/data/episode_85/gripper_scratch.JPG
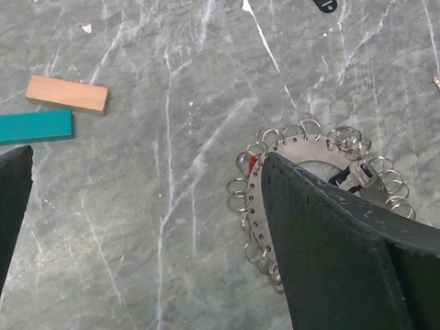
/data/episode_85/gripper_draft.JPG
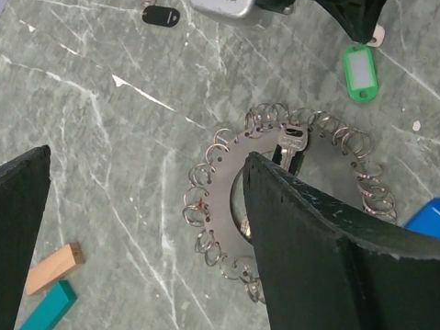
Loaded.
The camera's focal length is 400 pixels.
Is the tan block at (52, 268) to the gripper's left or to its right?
left
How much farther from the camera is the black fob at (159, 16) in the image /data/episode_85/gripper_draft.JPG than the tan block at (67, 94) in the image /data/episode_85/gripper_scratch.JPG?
7.6 centimeters
